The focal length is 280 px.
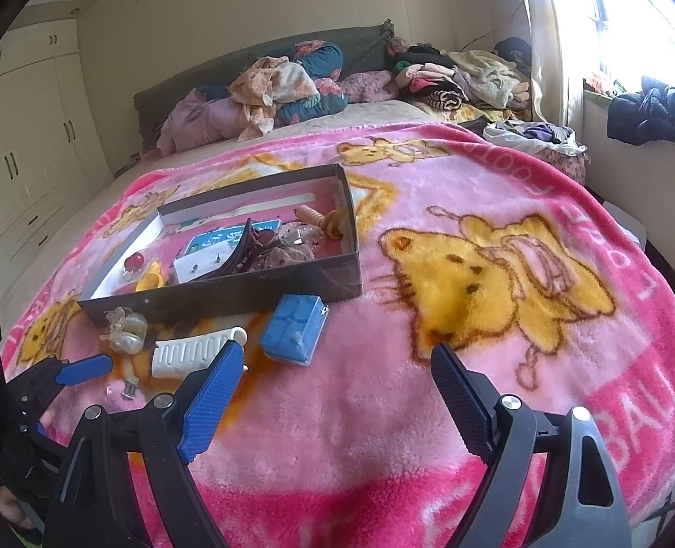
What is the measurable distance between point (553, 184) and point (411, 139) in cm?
36.7

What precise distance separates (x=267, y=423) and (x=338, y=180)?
1.023ft

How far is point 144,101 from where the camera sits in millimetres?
1554

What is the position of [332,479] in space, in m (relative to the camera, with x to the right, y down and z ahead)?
(-0.003, 0.107, 0.114)

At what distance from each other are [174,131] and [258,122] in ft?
2.26

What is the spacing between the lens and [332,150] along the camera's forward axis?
0.55 m

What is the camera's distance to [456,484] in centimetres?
9.5

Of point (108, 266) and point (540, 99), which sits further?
point (540, 99)

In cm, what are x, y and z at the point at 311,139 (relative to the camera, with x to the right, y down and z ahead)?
(-7.0, -36.3, 67.6)

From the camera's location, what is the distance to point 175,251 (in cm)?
31.2

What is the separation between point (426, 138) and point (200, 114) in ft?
3.91

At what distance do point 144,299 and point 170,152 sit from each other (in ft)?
5.27

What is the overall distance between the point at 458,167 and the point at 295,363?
387 mm

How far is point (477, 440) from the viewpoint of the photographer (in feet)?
0.21

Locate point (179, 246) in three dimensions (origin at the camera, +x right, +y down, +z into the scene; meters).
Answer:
(-0.208, -0.036, 0.319)

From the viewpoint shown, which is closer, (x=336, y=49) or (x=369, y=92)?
(x=336, y=49)

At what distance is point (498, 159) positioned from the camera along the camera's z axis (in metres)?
0.37

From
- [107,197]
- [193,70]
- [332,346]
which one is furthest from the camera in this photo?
[193,70]

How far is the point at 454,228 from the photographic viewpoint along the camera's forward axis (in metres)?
0.26

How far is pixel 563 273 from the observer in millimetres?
190

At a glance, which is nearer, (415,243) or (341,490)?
(341,490)

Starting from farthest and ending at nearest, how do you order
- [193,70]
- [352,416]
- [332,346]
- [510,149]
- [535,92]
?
[193,70]
[535,92]
[510,149]
[332,346]
[352,416]

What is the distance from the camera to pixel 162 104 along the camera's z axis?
1.58 meters
